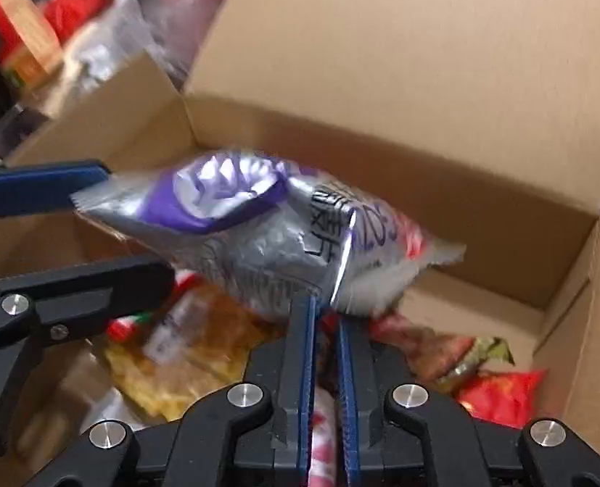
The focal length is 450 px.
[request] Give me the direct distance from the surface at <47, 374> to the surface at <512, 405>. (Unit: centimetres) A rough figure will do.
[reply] 24
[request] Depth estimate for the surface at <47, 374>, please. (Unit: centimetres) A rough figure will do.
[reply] 23
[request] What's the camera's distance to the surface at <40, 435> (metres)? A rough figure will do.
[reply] 0.22
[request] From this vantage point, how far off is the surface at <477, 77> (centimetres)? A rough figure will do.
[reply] 18
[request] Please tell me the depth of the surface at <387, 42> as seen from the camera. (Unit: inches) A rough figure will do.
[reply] 8
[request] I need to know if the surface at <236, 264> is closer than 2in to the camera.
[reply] nope
